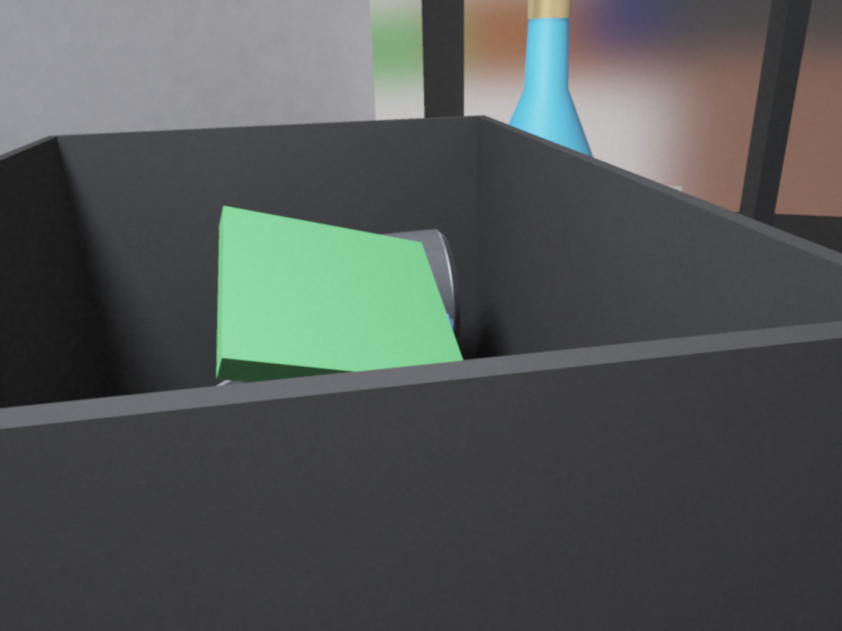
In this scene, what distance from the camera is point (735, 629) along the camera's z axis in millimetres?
155

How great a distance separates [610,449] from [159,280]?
17.08 inches

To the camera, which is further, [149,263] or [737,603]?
[149,263]

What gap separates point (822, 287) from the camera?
0.174 meters

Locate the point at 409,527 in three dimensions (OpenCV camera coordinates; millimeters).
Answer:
(-2, 40, 127)

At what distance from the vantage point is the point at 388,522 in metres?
0.126

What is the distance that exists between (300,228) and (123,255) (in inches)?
10.13

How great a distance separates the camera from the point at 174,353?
0.518 metres

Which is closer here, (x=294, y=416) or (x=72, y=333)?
(x=294, y=416)

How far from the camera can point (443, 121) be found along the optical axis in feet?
1.604

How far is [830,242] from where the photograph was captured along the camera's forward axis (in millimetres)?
3746

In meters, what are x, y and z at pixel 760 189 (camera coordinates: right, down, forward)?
(0.721, -0.268, 1.442)

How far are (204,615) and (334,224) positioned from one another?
39.7cm

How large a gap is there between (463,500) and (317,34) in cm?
469.7

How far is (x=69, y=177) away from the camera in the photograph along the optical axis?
45.8cm

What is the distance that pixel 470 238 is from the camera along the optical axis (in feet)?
1.724

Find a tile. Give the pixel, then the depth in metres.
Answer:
(323, 301), 0.253 metres

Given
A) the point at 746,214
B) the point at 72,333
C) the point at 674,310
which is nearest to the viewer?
the point at 674,310
